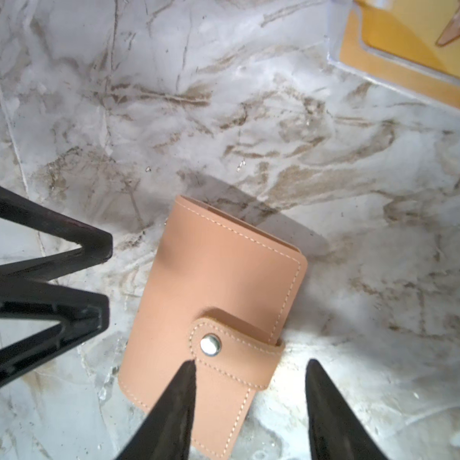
Input: The round silver snap stud at [211, 344], left of the hand or right of it?
Output: Left
Input: How far into the scene is the short strap at [239, 358], counting from the camera?
Output: 5 inches
Input: Estimate the camera's range to the round silver snap stud at [211, 344].
Output: 5 inches
